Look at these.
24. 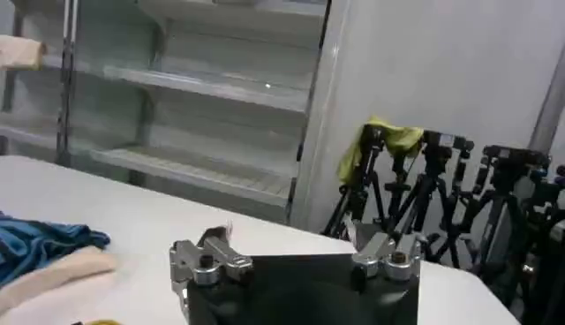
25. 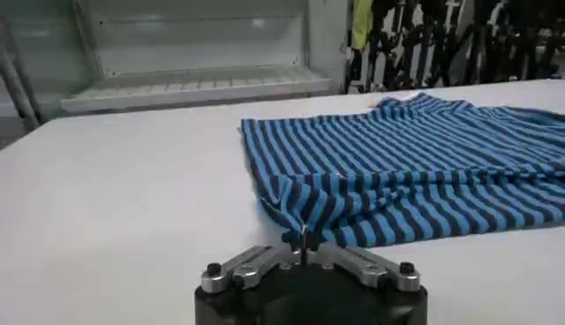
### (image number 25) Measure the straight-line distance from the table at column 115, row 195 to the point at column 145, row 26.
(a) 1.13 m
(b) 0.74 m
(a)

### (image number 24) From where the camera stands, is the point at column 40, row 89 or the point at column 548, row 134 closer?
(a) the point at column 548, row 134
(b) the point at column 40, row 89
(a)

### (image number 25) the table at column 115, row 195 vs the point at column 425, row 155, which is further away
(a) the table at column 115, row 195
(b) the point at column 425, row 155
(b)

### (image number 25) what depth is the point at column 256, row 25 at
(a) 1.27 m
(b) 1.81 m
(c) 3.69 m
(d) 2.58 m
(a)

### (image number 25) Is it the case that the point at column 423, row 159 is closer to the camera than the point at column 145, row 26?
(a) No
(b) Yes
(b)

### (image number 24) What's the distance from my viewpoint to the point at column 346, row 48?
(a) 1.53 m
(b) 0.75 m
(a)

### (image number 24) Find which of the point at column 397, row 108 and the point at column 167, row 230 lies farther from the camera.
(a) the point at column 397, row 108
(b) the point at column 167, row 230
(a)

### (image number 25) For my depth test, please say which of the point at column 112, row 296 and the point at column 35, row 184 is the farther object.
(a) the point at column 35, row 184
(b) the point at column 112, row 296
(a)

